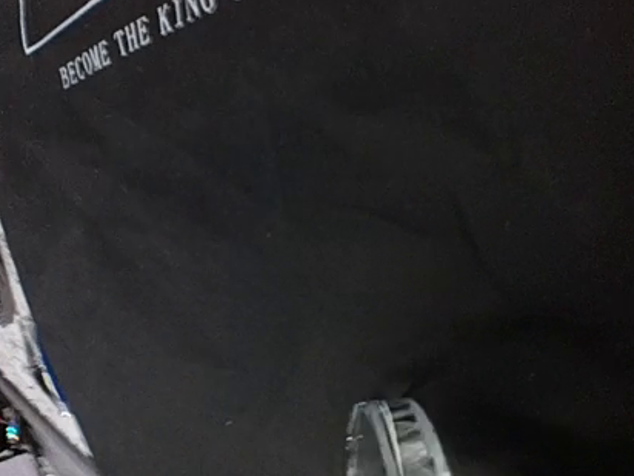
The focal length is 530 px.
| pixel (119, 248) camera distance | 0.16 m |
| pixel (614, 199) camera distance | 0.06 m |
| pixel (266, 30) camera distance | 0.09 m |
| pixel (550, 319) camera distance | 0.07 m |
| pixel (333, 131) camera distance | 0.09 m |
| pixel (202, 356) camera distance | 0.15 m |
